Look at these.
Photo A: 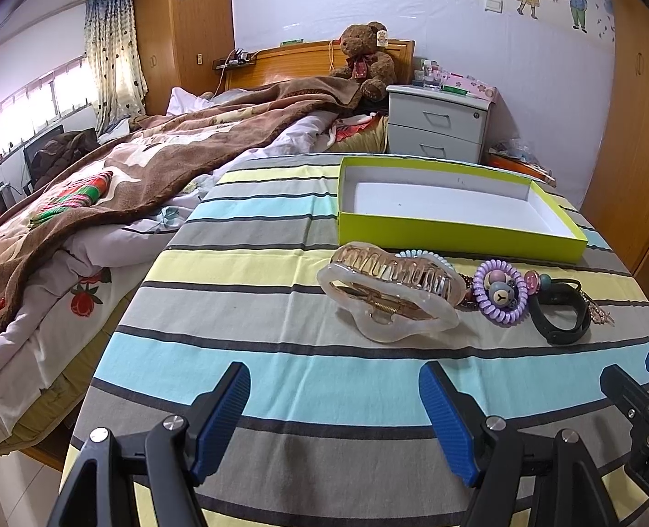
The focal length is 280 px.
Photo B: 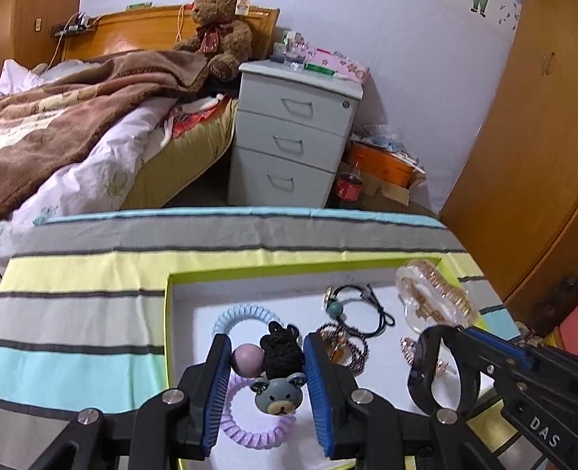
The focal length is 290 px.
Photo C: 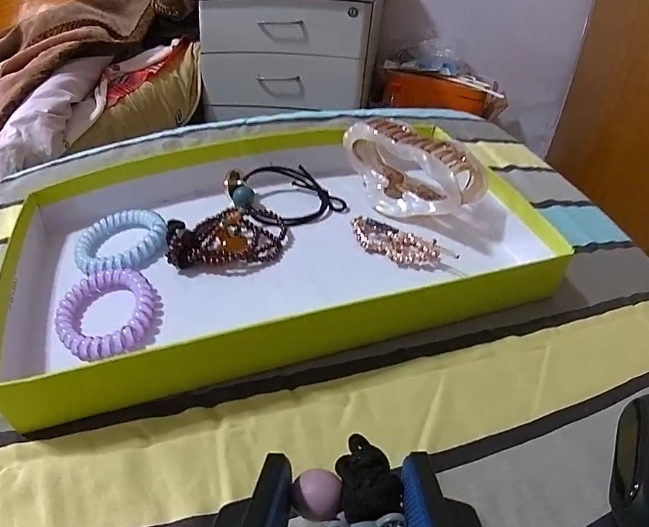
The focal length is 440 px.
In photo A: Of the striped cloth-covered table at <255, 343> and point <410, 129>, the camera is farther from point <410, 129>.
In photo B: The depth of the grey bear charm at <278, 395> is 101 millimeters.
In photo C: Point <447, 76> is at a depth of 1172 millimeters.
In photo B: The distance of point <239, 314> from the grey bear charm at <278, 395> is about 112 millimeters.
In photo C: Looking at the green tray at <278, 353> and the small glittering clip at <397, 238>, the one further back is the small glittering clip.
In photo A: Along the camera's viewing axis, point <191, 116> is 1226 millimeters out.
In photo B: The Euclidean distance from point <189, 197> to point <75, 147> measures 574 millimeters.
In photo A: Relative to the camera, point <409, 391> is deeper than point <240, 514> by 52 millimeters.
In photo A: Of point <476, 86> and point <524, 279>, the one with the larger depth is point <476, 86>.
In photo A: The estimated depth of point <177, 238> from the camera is 275 millimeters.
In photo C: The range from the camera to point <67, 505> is 124 millimeters.
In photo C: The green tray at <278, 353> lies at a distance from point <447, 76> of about 1222 millimeters.
